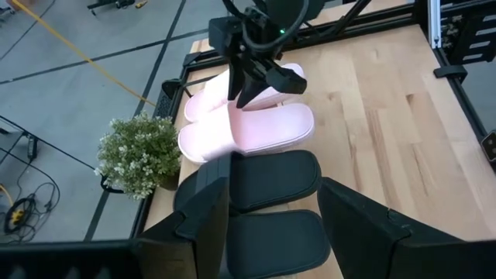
the pink slide seen at (252, 132) z distance from camera = 0.437 m.
the plant breadth = 0.154 m.
more distant: the pink strap seen at (218, 143) or the plant = The plant.
